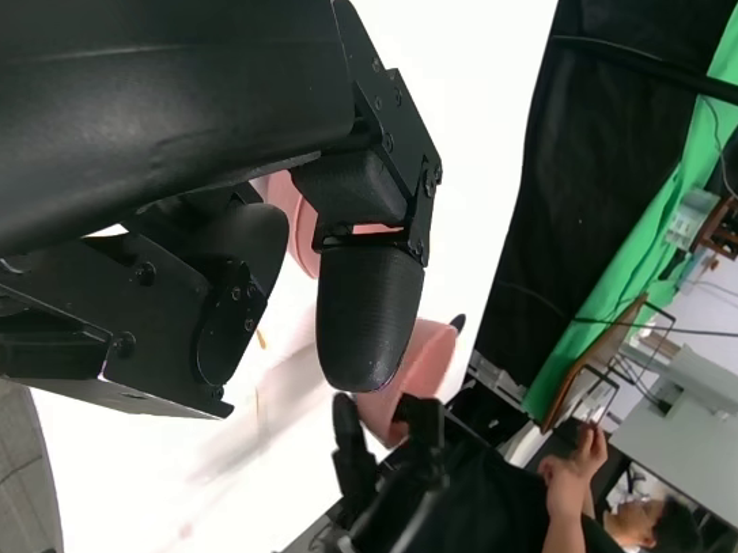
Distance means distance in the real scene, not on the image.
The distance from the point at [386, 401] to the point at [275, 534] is 360 mm.
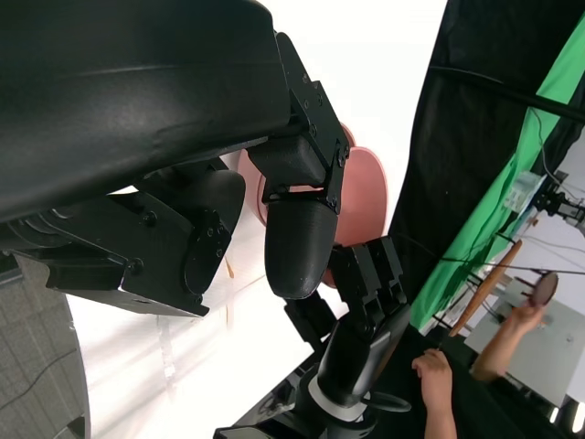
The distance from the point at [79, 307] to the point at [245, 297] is 219 mm.
